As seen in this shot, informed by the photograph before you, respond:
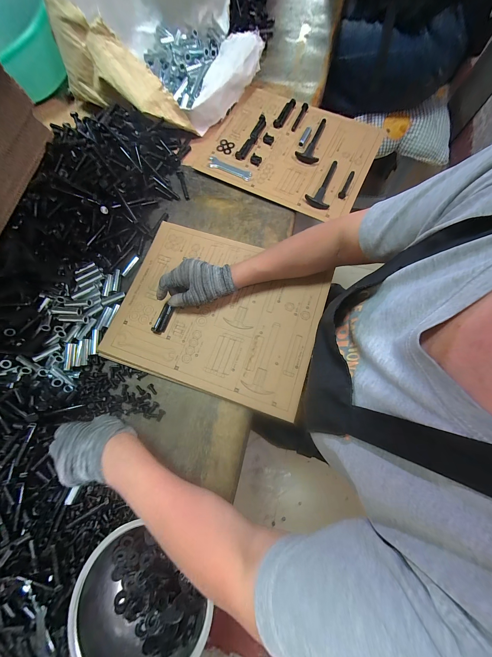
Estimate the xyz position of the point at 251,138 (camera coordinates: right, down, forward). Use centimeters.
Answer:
(1.3, -42.9, 51.2)

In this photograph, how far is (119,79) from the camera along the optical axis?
1.412 ft

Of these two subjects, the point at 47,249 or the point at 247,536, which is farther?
the point at 47,249

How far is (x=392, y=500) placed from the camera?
0.544 feet

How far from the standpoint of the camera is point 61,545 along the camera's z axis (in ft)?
1.055

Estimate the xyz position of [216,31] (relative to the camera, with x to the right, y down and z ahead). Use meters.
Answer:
(-0.062, -0.634, 0.484)

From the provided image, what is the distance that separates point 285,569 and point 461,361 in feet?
0.725

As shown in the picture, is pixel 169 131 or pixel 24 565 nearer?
pixel 24 565

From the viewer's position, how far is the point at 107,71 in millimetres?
427

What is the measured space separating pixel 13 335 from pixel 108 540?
14.62 inches

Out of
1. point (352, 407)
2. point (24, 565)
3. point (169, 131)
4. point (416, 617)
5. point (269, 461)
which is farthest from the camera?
point (269, 461)

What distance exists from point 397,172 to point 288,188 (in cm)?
69.9

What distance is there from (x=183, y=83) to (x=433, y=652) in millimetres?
821

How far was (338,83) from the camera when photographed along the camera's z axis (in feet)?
2.259

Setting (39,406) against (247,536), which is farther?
(39,406)

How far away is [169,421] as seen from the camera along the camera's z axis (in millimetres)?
397

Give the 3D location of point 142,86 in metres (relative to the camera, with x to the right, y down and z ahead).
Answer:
(-0.200, -0.468, 0.439)

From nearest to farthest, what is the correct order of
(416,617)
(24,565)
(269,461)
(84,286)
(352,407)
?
1. (416,617)
2. (352,407)
3. (24,565)
4. (84,286)
5. (269,461)

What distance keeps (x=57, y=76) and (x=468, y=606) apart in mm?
947

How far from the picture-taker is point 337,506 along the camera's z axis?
0.871 meters

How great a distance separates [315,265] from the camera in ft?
1.259

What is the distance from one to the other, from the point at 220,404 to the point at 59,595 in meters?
0.321

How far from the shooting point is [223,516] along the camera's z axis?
25.2cm
